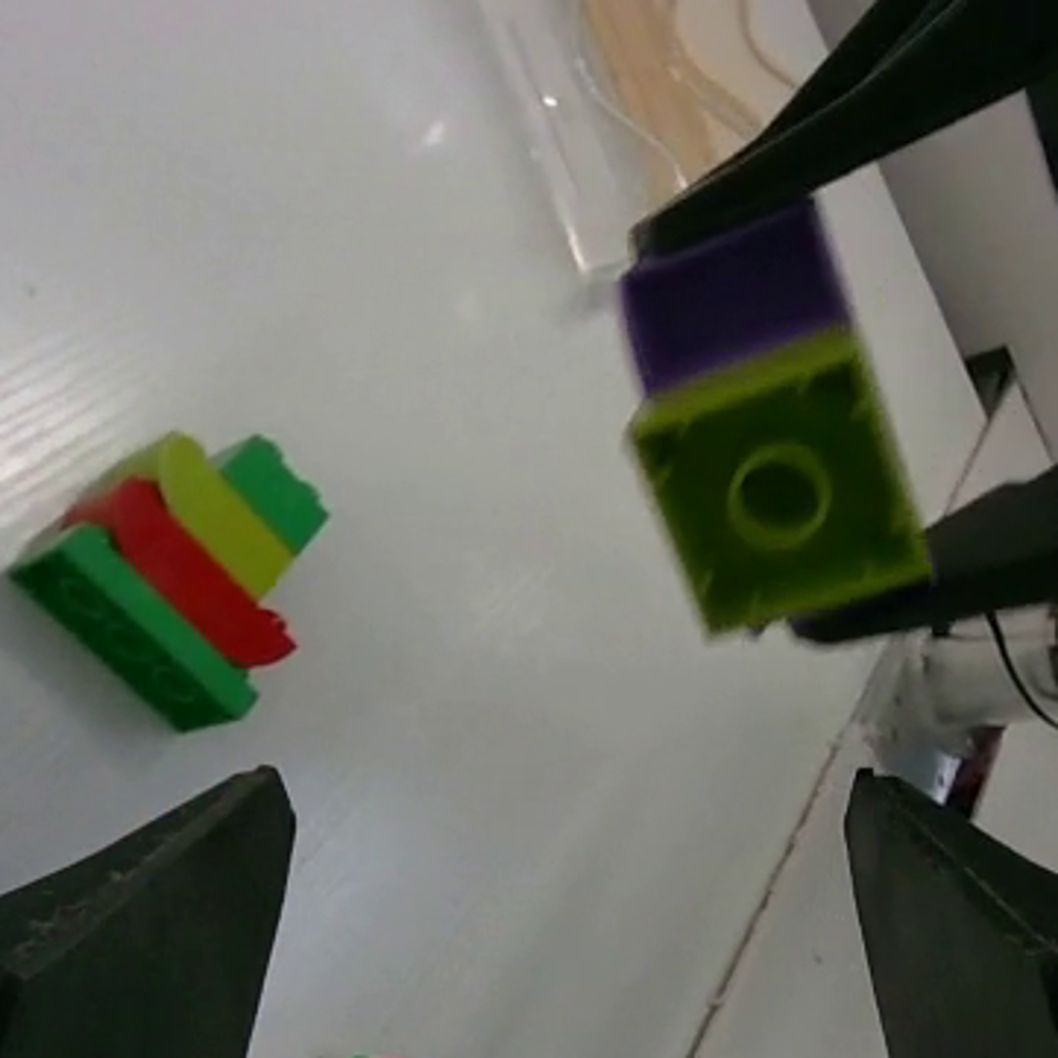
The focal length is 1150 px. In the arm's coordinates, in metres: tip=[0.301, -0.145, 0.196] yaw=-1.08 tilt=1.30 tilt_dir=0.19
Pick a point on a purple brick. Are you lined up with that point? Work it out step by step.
Purple brick: at (716, 303)
Spot straight below the gripper: (4, 900)
Error right in the picture ≈ 0.011 m
Error up in the picture ≈ 0.069 m
Picture right, in the arm's axes = (cos(yaw), sin(yaw)) = (cos(-1.08), sin(-1.08)) = (0.471, -0.882)
Picture up, in the arm's axes = (-sin(yaw), cos(yaw)) = (0.882, 0.471)
Move = error right * picture right + error up * picture up = 0.011 * (0.471, -0.882) + 0.069 * (0.882, 0.471) = (0.066, 0.023) m
Target = tip + move = (0.301, -0.145) + (0.066, 0.023) = (0.367, -0.122) m
Length of the move = sqrt(0.066^2 + 0.023^2) = 0.070 m
Lined up (within 0.02 m)? 0.070 >= 0.02, so no
